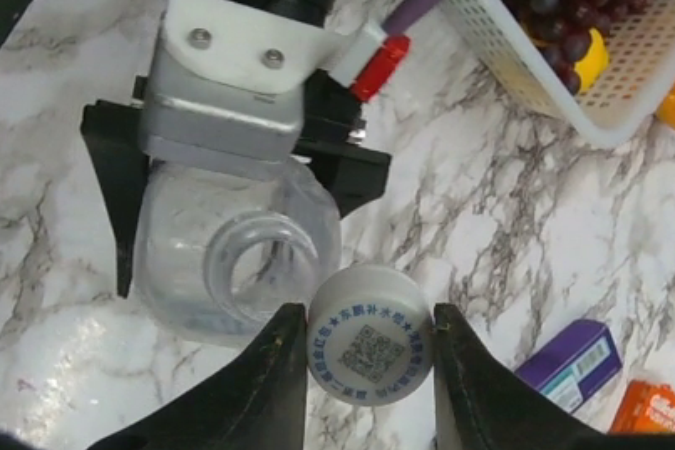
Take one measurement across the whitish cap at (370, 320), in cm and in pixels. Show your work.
Real span ≈ 3.2 cm
Edges: (370, 265), (370, 405)
Apparent span = 405 - 265 = 140 px
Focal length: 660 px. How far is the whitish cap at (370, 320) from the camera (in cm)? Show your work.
Depth = focal length · real span / apparent span = 660 · 3.2 / 140 = 15.1 cm
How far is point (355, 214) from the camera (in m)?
0.51
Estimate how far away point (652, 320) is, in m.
0.68
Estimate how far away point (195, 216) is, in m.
0.19
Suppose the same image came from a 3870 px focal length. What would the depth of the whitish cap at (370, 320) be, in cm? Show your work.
Depth = focal length · real span / apparent span = 3870 · 3.2 / 140 = 88.5 cm
